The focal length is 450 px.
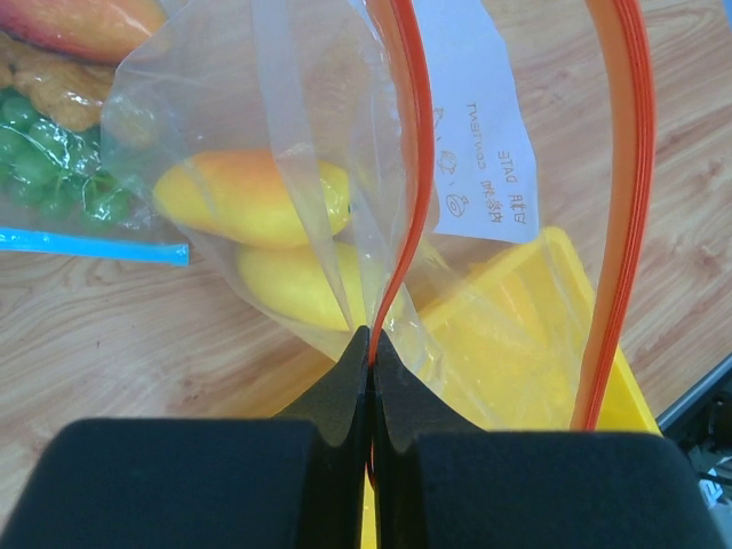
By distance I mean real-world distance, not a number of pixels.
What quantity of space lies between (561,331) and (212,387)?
30.4 centimetres

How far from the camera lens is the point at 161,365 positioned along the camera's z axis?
30.5 centimetres

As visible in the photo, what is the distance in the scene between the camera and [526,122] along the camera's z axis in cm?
41.3

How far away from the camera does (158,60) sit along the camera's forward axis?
0.941ft

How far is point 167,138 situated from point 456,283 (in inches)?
9.26

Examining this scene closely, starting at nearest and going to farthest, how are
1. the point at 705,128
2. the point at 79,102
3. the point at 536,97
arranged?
the point at 79,102, the point at 536,97, the point at 705,128

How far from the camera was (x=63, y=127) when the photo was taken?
24.3 centimetres

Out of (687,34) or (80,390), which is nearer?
(80,390)

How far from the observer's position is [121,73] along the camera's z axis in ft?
0.881

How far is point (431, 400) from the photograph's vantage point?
86 millimetres

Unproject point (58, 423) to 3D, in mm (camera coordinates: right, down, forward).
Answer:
(-203, 94, 284)

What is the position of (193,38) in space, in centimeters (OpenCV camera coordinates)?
(-12.4, -16.5, 30.5)

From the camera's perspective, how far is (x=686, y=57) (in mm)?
489

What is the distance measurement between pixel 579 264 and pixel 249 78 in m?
0.293

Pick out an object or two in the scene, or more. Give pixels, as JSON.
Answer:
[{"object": "smooth oval orange fruit", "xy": [246, 195]}]

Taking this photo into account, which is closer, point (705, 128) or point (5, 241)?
point (5, 241)

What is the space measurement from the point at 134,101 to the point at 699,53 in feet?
1.897

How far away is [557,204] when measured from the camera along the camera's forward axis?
1.396ft
